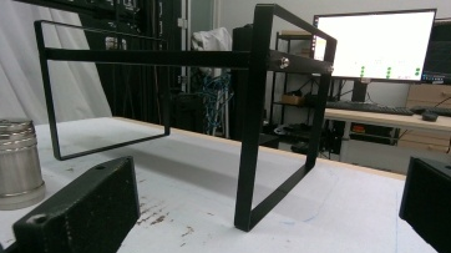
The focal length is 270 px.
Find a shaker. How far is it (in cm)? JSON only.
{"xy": [10, 163], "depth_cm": 23.9}
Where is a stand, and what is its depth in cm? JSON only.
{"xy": [254, 117], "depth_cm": 20.7}
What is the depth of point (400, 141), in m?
2.20
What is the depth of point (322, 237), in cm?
23.0
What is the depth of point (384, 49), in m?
1.42
